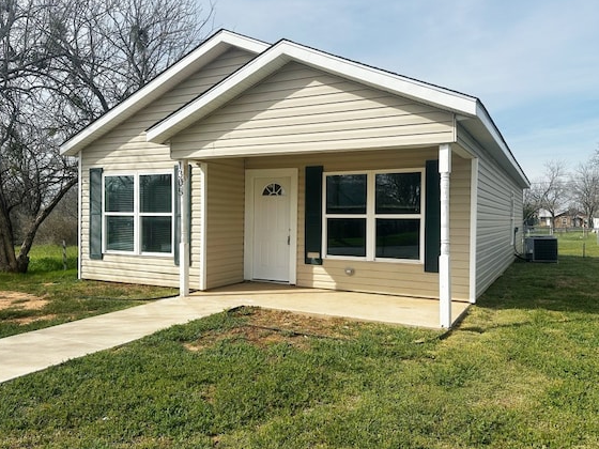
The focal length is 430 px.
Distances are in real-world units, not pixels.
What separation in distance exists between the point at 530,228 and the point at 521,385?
30563mm

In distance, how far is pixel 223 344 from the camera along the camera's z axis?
462 cm

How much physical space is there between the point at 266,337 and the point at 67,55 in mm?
10050

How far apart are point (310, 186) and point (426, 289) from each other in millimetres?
2718

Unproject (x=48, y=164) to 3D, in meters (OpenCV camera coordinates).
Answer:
(-6.30, -1.52, 10.84)

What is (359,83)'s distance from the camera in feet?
18.6

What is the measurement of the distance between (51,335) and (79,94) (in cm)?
877

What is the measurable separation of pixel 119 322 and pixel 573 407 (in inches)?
195

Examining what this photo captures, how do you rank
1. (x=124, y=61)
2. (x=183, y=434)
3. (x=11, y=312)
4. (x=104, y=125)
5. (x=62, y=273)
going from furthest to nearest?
(x=124, y=61) → (x=62, y=273) → (x=104, y=125) → (x=11, y=312) → (x=183, y=434)

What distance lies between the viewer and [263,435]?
2727 millimetres

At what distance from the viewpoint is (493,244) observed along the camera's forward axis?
966cm

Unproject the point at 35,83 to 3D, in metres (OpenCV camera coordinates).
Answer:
(-6.51, -3.47, 10.66)

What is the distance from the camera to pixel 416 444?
2648 millimetres

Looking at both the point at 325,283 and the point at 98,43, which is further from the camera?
the point at 98,43

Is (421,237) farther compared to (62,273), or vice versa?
(62,273)

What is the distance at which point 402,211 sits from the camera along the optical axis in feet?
24.2

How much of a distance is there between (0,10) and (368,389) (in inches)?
453

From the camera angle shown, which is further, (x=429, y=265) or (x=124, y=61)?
(x=124, y=61)

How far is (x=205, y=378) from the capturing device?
143 inches

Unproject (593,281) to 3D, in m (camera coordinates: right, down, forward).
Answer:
(6.60, 1.29, 9.87)

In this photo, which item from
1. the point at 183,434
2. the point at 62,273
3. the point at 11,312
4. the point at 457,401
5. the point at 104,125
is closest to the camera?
the point at 183,434

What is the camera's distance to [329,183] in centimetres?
795

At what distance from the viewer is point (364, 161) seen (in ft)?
25.1
